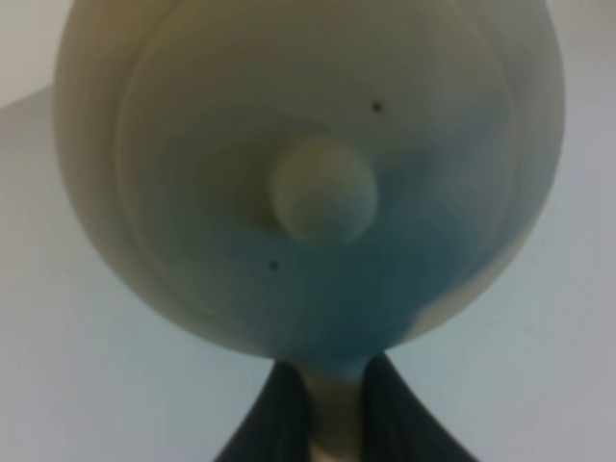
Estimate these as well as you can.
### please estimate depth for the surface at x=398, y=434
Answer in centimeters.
8.5

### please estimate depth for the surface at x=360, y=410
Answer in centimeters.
10.8

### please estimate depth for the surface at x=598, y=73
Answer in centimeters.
21.4

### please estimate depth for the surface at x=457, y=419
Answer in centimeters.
22.1

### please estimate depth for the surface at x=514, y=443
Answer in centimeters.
22.1

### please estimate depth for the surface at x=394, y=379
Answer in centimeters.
10.3

